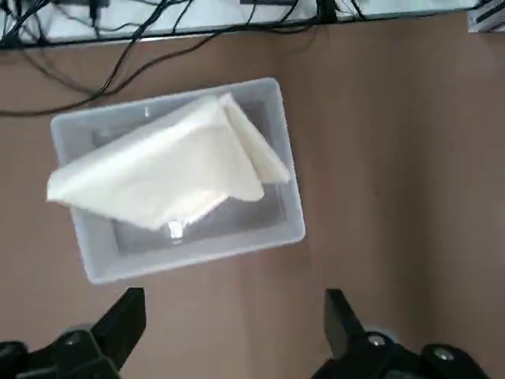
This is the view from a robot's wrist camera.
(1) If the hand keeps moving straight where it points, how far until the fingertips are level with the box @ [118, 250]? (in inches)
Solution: 13.8
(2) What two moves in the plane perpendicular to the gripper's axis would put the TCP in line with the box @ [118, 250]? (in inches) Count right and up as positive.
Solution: [-9.0, -3.6]
